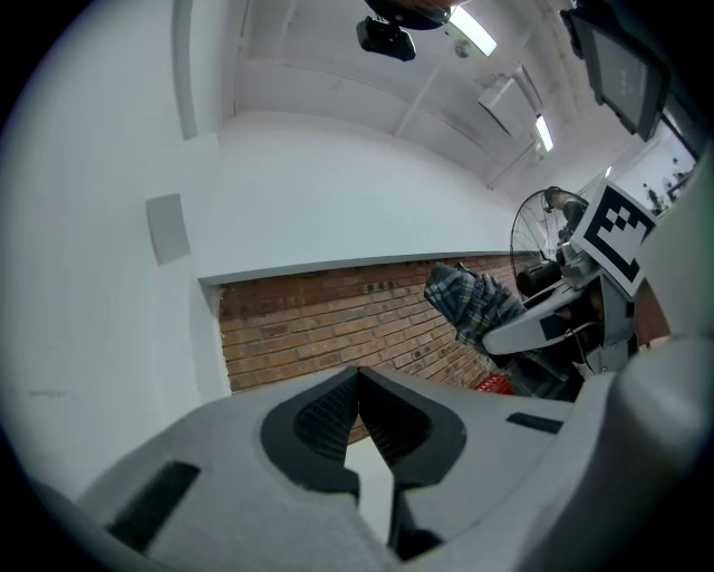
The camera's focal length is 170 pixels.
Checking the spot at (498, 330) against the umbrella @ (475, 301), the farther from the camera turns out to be the umbrella @ (475, 301).
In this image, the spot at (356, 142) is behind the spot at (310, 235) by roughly 516 millimetres.
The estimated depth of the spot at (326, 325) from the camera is 747 millimetres.
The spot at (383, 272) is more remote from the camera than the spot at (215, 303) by 380 millimetres.
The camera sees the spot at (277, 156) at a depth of 823 millimetres.
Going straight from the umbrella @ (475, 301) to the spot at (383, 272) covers 833 millimetres.
